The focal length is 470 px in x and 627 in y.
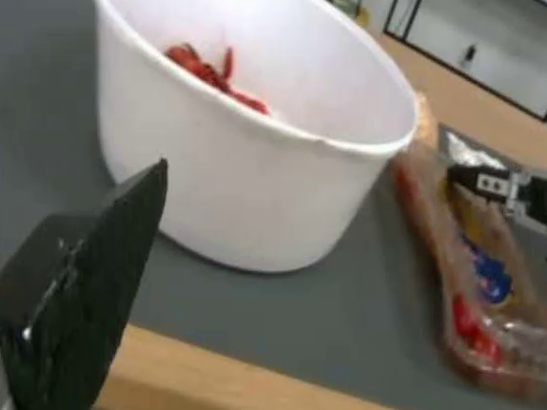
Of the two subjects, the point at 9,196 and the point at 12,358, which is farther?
the point at 9,196

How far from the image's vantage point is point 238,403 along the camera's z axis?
9.44 inches

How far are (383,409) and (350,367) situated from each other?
26mm

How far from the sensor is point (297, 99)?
407 millimetres

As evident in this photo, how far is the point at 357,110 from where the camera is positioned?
37.0 centimetres

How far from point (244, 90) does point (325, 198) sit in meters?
0.170

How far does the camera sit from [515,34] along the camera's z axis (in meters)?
2.958

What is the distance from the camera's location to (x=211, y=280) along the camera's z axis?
28.4cm

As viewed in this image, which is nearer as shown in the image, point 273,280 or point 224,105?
point 224,105

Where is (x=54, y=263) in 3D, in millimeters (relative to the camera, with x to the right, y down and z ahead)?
(-38, 8, 85)

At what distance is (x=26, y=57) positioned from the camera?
358 millimetres

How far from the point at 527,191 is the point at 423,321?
0.480 ft

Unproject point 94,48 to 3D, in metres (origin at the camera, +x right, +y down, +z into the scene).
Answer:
(-0.149, -0.100, 0.401)

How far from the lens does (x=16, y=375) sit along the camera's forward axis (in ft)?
0.241

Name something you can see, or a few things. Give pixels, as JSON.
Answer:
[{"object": "clear clamshell tray", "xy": [493, 288]}]

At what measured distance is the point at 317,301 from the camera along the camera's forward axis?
0.305m

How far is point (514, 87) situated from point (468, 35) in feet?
1.551

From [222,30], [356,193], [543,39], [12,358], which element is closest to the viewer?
[12,358]
